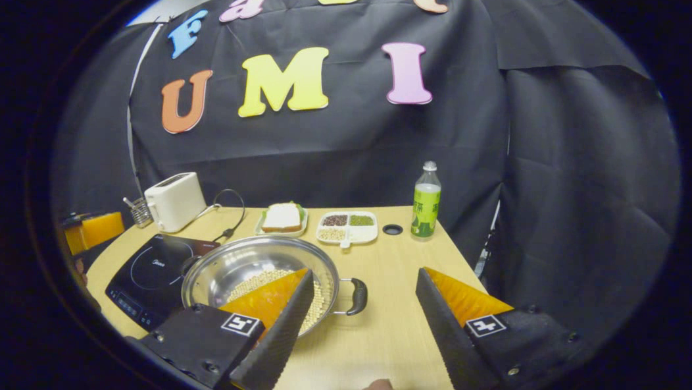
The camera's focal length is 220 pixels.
Please report how much more distance separates the camera from the surface at (x=260, y=222) than from the surface at (x=327, y=265). Give it in mm. Just the number.
268

closer one? the light wooden table @ (x=389, y=265) / the surface at (x=458, y=326)
surface at (x=458, y=326)

For the surface at (x=202, y=288) and the surface at (x=493, y=230), whose distance to the camera is larger?
surface at (x=493, y=230)

